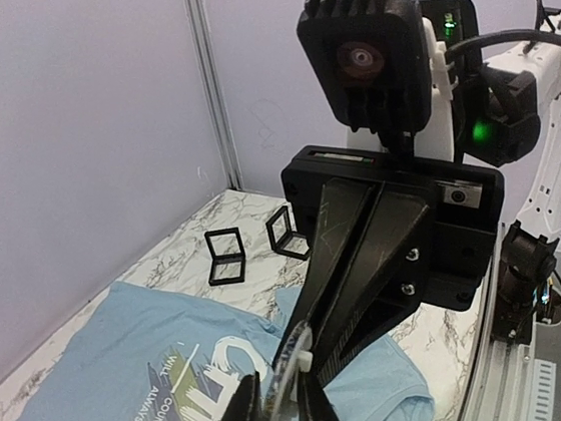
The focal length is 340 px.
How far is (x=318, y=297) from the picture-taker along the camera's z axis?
0.109 m

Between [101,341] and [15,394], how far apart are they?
21.9 cm

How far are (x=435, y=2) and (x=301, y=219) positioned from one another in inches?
5.51

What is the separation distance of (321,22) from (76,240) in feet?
2.308

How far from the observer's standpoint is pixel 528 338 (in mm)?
394

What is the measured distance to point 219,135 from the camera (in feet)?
3.061

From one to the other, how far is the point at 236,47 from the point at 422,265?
2.600 feet

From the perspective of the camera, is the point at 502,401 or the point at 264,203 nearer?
the point at 502,401

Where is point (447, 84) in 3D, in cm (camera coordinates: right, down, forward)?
(6.2, -4.7, 11.0)

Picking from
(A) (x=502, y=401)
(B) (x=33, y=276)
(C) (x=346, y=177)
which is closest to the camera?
(C) (x=346, y=177)

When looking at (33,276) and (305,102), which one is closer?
(33,276)

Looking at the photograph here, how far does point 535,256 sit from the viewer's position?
0.372 metres

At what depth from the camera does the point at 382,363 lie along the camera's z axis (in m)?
0.423

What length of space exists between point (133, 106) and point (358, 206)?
0.708 metres

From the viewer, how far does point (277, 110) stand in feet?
2.673

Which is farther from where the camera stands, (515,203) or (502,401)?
(515,203)

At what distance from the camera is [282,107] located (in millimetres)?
804

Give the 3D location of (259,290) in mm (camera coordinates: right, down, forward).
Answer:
(-37, 145, 603)

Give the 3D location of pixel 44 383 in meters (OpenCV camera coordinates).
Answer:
(-0.429, 0.314, 0.456)

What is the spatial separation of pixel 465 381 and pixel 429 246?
0.380m

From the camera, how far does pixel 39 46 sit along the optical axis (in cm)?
47.4

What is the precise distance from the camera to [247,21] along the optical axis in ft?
2.354

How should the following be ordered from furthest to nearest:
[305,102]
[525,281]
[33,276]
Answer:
[305,102], [33,276], [525,281]
